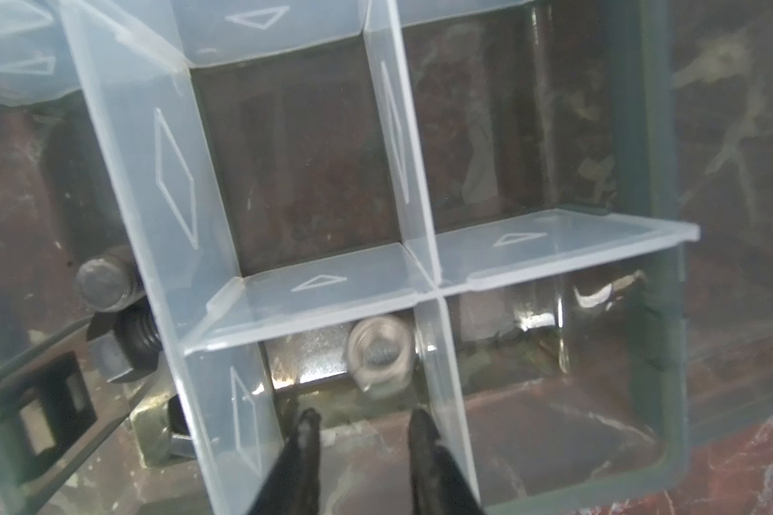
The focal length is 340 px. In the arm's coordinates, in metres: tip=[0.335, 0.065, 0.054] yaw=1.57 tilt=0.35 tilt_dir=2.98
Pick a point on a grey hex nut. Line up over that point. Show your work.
Grey hex nut: pixel (125, 361)
Going straight down, the gripper lands at: (360, 349)
Gap right in the picture: about -0.077 m
Gap up in the picture: about 0.008 m (measured parallel to the ground, though from here the point appears below the landing spot)
Picture right, in the arm's axes = (cos(yaw), sin(yaw)) = (cos(1.57), sin(1.57)) = (0.001, 1.000)
Picture up, in the arm's axes = (-sin(yaw), cos(yaw)) = (-1.000, 0.001)
Move = gap right * picture right + gap up * picture up = -0.077 * (0.001, 1.000) + 0.008 * (-1.000, 0.001) = (-0.008, -0.077) m
Goal = tip + move = (0.335, 0.065) + (-0.008, -0.077) = (0.327, -0.012) m
Length of the move = sqrt((-0.008)^2 + (-0.077)^2) = 0.077 m
Lined up to begin with (within 0.02 m)? 0.077 >= 0.02, so no
